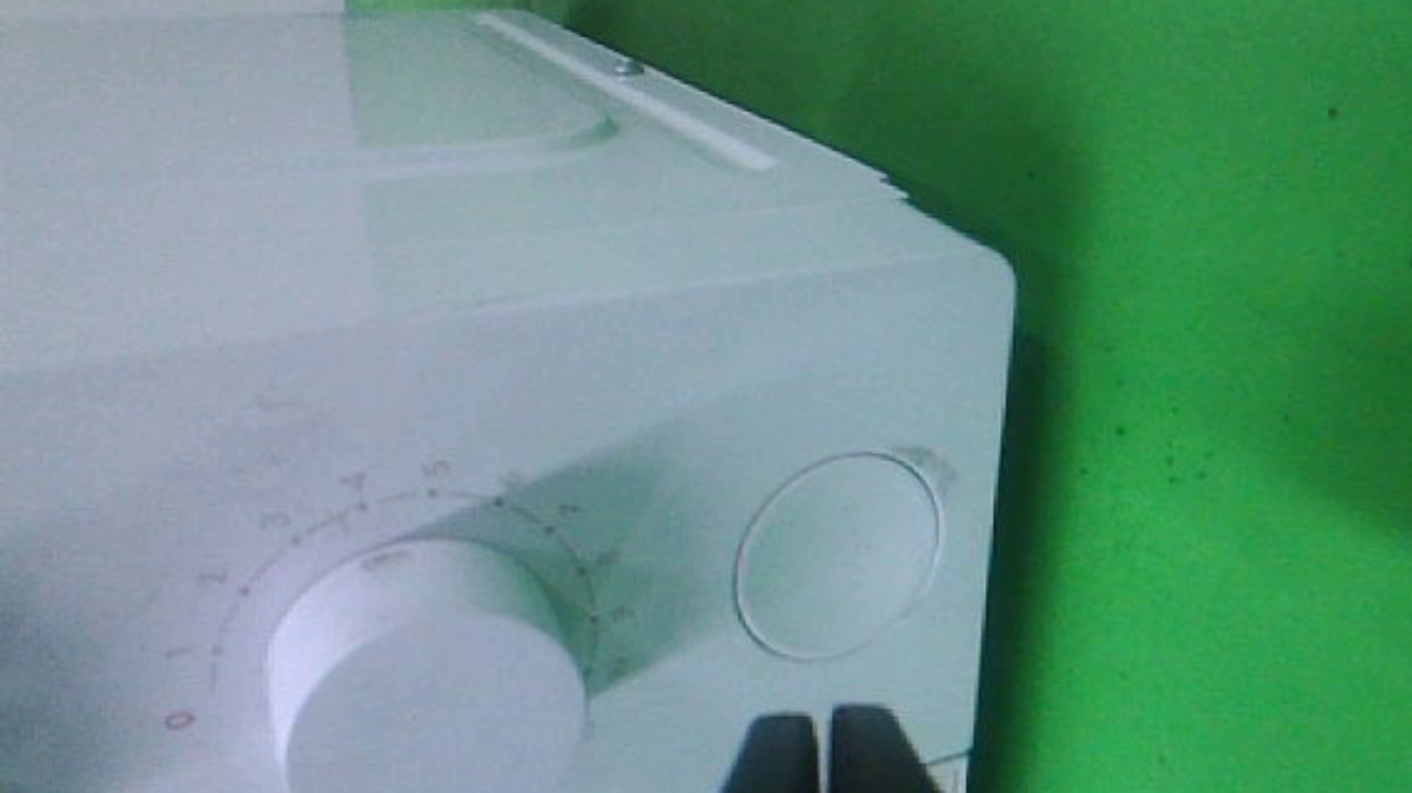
A grasp on the round button @ 843,553 requires a jaw opening of about 3.4 cm.
